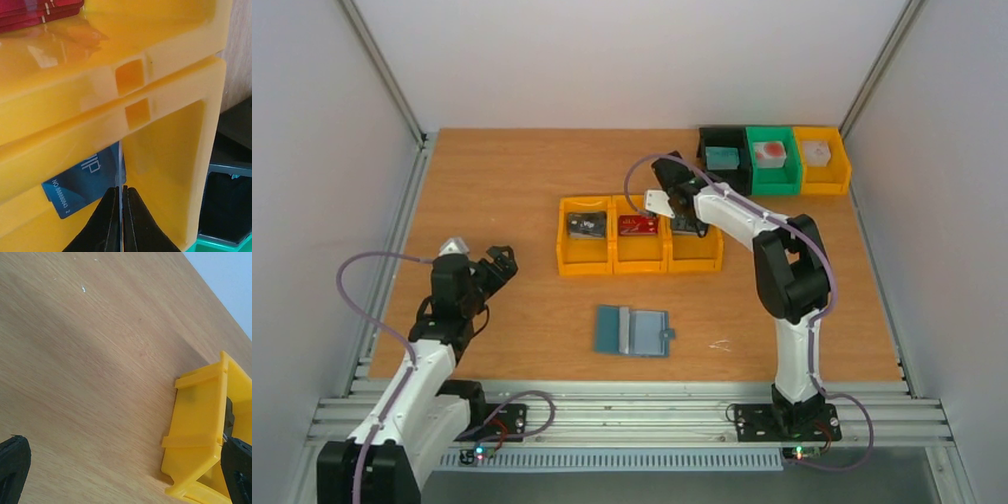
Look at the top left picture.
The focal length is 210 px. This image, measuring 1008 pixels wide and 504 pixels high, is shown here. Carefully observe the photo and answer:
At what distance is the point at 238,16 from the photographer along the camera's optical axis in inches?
6.89

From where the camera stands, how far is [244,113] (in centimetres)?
22.2

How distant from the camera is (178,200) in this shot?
0.110 metres

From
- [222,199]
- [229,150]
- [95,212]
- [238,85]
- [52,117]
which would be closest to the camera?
[52,117]

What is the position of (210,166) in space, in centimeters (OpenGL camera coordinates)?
(6.7, -3.2, -16.5)

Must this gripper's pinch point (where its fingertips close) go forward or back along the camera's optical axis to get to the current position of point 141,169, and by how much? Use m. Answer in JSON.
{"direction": "forward", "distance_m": 0.038}

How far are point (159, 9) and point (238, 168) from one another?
0.456 feet

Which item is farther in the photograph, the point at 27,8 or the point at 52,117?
the point at 27,8

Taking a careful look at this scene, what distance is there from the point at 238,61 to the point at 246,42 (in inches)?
0.72

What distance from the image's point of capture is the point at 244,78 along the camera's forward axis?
8.90 inches

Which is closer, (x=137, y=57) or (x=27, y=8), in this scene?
(x=137, y=57)

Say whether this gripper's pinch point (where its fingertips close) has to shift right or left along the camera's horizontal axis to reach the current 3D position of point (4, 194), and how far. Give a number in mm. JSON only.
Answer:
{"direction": "left", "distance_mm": 22}

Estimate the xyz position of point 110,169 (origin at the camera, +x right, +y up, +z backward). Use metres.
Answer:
(-0.011, -0.029, -0.140)

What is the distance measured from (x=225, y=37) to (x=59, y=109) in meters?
0.049

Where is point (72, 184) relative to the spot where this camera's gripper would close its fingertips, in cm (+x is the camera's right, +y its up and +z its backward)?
(-3.1, -0.3, -3.3)

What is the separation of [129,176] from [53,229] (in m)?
0.064

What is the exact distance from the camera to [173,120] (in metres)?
0.083

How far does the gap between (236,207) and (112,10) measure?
0.841 ft

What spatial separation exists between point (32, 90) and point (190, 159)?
0.068 metres

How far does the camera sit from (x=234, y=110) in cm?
22.9

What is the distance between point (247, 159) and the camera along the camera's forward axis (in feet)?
0.536

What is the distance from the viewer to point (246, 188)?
0.263 meters

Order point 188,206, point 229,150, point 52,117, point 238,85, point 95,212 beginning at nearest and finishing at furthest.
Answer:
point 52,117
point 95,212
point 188,206
point 229,150
point 238,85

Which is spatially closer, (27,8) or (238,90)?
(27,8)

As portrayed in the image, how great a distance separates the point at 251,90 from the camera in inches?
9.78

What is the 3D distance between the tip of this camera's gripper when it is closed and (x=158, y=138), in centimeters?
3.3

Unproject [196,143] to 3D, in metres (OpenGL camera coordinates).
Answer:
(0.026, -0.006, -0.078)
